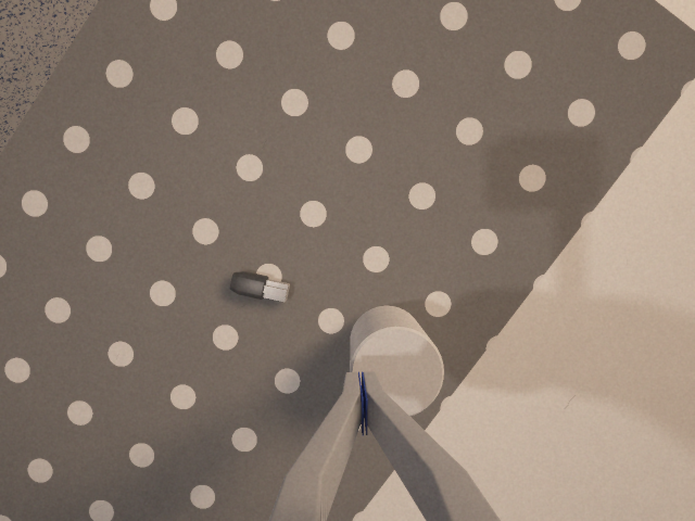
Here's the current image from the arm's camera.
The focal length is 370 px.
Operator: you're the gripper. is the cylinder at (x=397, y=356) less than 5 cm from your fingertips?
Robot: yes
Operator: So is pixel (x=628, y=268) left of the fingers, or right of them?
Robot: right
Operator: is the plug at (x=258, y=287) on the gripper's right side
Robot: no
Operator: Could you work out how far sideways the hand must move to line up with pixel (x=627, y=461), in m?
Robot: 0.190 m to the right
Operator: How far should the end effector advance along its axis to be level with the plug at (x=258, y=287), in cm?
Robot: approximately 7.2 cm
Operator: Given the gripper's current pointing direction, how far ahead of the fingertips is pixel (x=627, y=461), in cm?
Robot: approximately 6.6 cm
